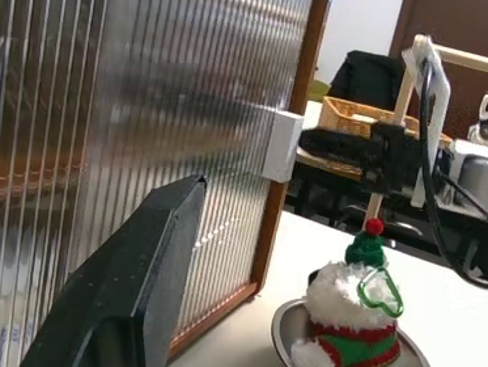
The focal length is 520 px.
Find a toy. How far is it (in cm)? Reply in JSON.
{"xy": [348, 358], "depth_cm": 37.2}
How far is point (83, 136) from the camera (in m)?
0.237
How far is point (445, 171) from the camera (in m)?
0.422
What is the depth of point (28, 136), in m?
0.210
